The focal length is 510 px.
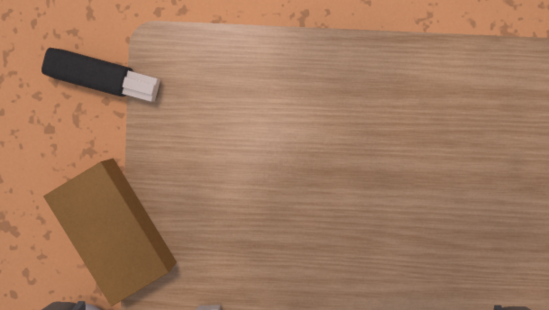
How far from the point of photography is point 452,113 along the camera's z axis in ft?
0.849

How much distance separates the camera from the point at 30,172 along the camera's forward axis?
0.884ft

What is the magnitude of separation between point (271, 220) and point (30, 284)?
130 millimetres

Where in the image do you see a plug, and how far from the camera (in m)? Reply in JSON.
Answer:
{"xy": [98, 75], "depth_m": 0.250}

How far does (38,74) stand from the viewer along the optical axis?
0.265m

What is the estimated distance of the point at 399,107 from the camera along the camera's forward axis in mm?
260

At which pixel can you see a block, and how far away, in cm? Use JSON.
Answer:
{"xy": [111, 231], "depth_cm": 25.2}

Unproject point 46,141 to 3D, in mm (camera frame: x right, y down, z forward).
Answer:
(-117, -7, 268)

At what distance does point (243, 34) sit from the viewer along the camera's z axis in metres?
0.259

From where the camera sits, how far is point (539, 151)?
10.20 inches

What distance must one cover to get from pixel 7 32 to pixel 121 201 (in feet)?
0.348

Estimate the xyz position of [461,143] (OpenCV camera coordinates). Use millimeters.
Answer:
(95, -6, 260)

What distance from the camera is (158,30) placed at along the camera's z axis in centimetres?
26.0

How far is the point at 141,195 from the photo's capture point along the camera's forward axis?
10.56 inches
